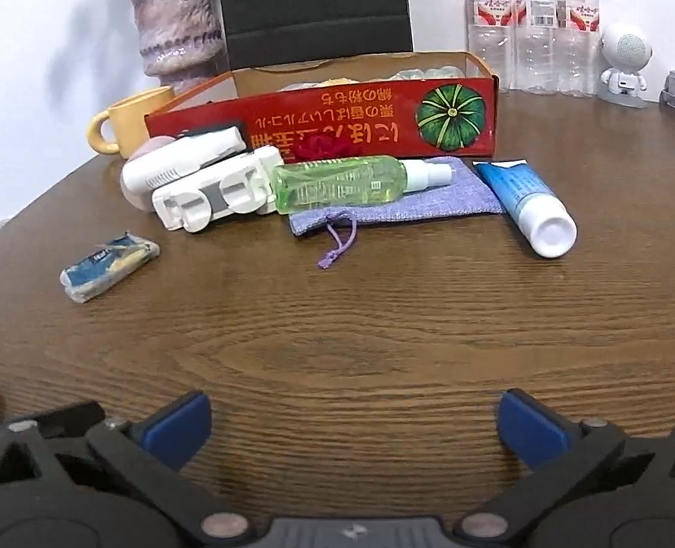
the point at [78, 171] rearward offset from the point at [390, 543] ... 0.489 m
the point at [280, 292] depth value ... 0.231 m
nearest pick (the point at [529, 132], the point at [464, 466]) ... the point at [464, 466]
the point at [90, 163] camera range ... 0.567 m
d(the point at [464, 466], the point at [280, 292]) ... 0.132 m
measured distance the point at [390, 543] to the point at [90, 163] ... 0.667 m
